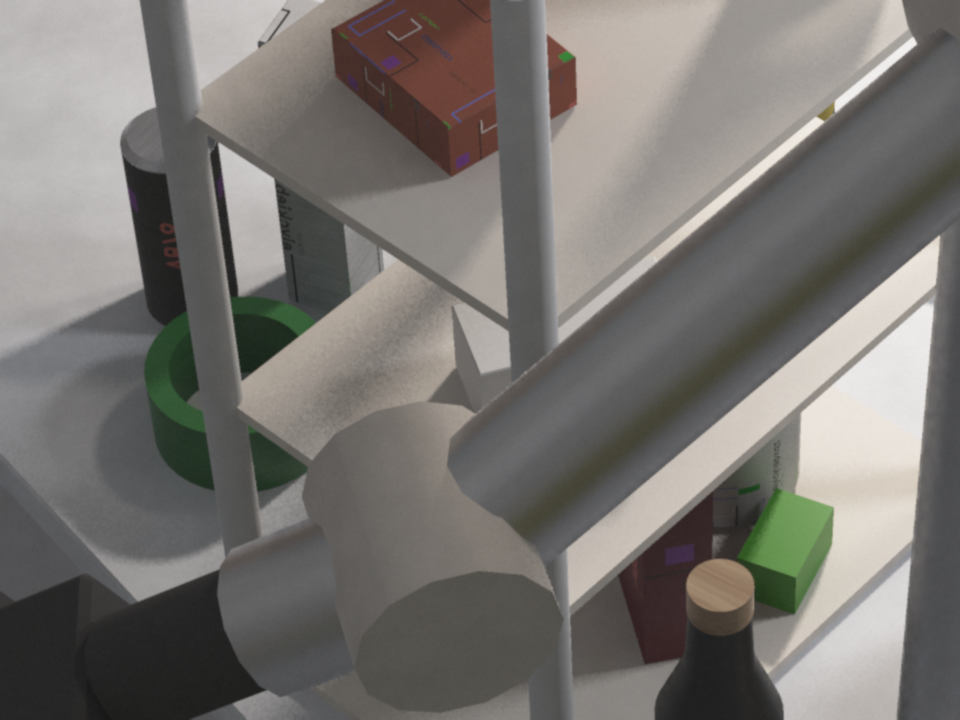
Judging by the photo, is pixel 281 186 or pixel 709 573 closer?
pixel 709 573

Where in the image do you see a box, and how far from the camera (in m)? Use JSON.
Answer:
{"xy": [437, 74], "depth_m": 1.499}

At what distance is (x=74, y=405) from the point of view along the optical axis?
1.948m

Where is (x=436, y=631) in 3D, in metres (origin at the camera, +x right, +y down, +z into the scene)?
(-0.014, 0.090, 1.161)

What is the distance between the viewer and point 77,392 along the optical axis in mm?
1955

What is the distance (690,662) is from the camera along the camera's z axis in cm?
157.4

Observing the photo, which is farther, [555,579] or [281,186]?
[281,186]

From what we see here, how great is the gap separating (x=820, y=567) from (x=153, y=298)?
413 mm

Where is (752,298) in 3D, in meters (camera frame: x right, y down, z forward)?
(0.091, -0.021, 1.170)

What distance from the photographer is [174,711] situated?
48.28 inches

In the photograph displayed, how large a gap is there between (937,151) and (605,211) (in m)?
0.324

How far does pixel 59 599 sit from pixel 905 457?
0.735 metres

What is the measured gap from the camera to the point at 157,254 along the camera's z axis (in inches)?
76.19

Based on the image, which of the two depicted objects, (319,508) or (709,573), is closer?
(319,508)

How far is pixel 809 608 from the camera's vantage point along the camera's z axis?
181.8cm

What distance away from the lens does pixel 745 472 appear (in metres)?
1.820

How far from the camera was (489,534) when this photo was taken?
1.159m

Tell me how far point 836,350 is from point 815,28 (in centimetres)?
19.3
